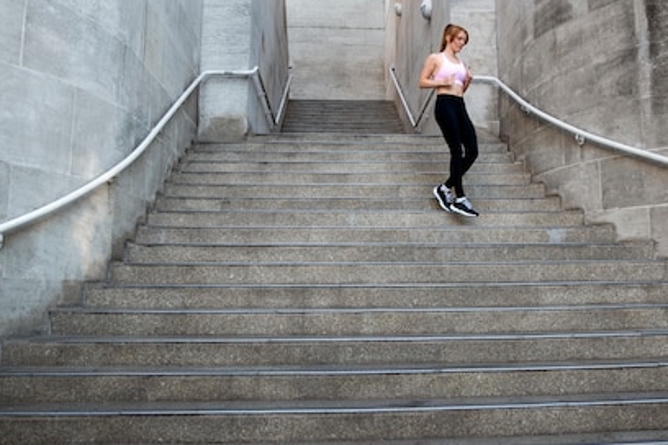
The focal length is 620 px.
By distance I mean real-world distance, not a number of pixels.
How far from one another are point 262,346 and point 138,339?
72 centimetres

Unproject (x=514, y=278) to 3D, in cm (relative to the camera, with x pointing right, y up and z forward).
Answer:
(133, -41, 444)

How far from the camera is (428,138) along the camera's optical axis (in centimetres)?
727

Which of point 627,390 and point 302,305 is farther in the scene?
point 302,305

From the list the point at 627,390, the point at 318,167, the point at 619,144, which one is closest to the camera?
the point at 627,390

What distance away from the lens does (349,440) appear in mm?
2904

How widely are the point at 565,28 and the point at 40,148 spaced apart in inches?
191

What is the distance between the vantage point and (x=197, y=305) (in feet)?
13.8

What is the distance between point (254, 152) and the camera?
693 centimetres

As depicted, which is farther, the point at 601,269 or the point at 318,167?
the point at 318,167

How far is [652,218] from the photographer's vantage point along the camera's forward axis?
5.03 meters

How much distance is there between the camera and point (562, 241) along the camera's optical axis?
5.17 metres

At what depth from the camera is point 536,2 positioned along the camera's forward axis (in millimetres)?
6540

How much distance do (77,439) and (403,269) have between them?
2.34 meters

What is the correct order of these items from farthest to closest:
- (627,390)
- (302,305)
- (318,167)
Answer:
(318,167) > (302,305) > (627,390)

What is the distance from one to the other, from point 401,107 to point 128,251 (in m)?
9.68

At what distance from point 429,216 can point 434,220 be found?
0.06m

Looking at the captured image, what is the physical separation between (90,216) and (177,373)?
1.72m

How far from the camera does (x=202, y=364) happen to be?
357 centimetres

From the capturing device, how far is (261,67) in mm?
9358

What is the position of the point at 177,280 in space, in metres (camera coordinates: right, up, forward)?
(-1.09, -0.40, 4.54)

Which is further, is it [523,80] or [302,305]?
[523,80]

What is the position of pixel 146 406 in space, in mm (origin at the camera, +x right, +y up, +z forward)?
(-894, -884, 3149)
